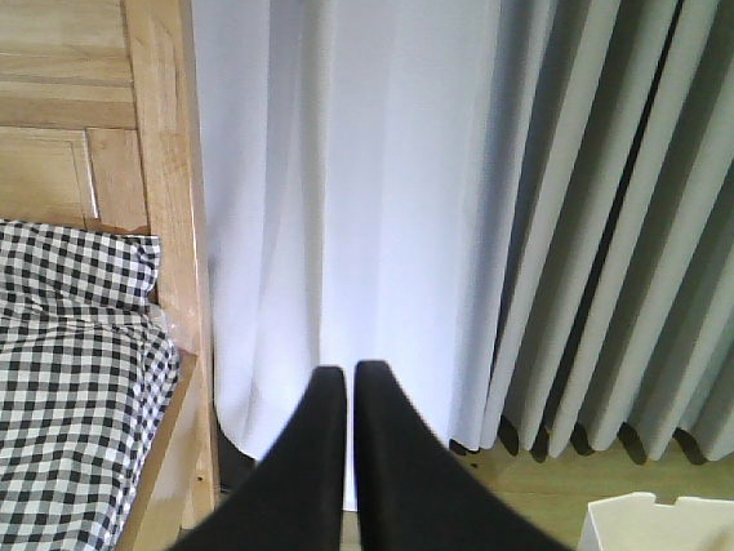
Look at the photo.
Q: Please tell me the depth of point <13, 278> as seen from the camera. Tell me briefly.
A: 794mm, roughly.
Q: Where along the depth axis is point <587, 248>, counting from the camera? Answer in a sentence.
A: It's roughly 1110mm from the lens.
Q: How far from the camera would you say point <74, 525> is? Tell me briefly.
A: Around 573mm.
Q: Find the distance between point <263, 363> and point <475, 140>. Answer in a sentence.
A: I get 478mm.
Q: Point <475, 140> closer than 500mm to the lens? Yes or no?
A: no
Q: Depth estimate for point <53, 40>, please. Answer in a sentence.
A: The camera is 727mm from point <53, 40>.
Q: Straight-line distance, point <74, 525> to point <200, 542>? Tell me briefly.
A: Approximately 594mm.
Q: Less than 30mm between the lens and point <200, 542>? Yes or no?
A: no
